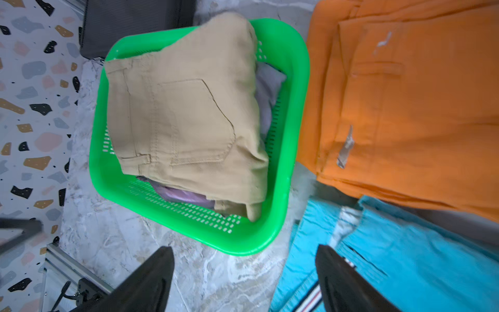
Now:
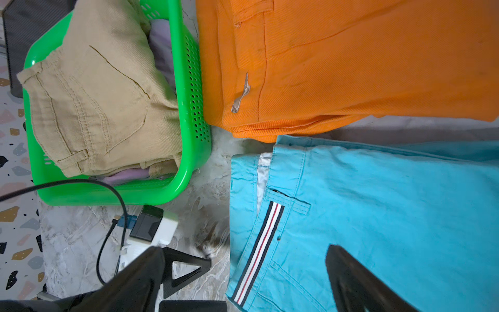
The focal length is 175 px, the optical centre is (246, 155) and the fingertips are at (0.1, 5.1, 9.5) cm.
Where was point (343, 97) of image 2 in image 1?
[466, 196]
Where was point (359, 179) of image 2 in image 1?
[452, 272]
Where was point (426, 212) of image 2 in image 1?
out of view
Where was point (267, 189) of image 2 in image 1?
[343, 244]
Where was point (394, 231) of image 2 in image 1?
out of view
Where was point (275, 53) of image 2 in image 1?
[391, 119]
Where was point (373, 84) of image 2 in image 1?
out of view
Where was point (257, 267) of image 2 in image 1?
out of view
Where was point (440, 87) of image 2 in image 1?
out of view
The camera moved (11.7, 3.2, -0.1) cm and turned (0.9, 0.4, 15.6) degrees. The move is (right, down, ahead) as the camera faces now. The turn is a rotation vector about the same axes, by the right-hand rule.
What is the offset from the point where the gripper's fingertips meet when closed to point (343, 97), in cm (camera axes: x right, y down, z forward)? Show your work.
Same point in image 1: (466, 196)
Lens distortion: small
Corrected for the turn = (466, 196) rotated by (-0.9, -0.4, -15.6) degrees = (466, 138)
Disparity in x = 466 - 343 = 123 px
Pixels from centre = 466 - 246 = 220 px
Depth = (focal length * move right - pixels from centre * move ahead) / disparity = (175 * 11.7 - 220 * (-0.1)) / 123 = (2047.5 - (-22)) / 123 = 2069.5 / 123 = 16.8 cm
Right of the camera ≈ 9.4 cm
Down from the camera ≈ -5.2 cm
Offset = (right, down, depth) - fingertips = (9.4, -5.2, 16.8) - (0.1, 5.1, 9.5) = (9.3, -10.3, 7.3) cm
Between the fingers? no
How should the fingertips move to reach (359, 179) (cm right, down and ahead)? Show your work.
Same point in image 1: (452, 272)
Lens distortion: small
Corrected for the turn = (452, 272) rotated by (-0.9, -0.4, -15.6) degrees = (475, 215)
Disparity in x = 475 - 359 = 116 px
Pixels from centre = 475 - 246 = 229 px
Depth = (focal length * move right - pixels from centre * move ahead) / disparity = (175 * 11.7 - 229 * (-0.1)) / 116 = (2047.5 - (-22.9)) / 116 = 2070.4 / 116 = 17.8 cm
Right of the camera ≈ 11.6 cm
Down from the camera ≈ 2.3 cm
Offset = (right, down, depth) - fingertips = (11.6, 2.3, 17.8) - (0.1, 5.1, 9.5) = (11.5, -2.8, 8.3) cm
Between the fingers? no
